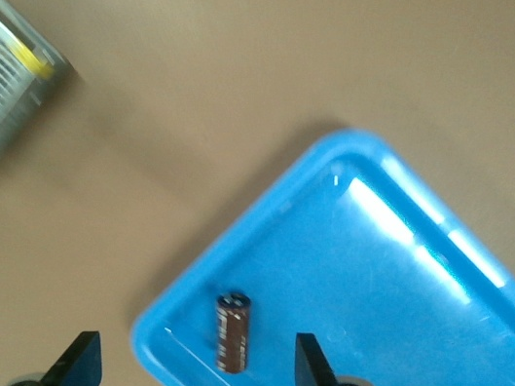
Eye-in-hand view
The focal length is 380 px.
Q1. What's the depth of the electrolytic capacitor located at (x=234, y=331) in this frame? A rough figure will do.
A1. 30 cm

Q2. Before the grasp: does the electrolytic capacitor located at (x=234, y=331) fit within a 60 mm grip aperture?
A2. yes

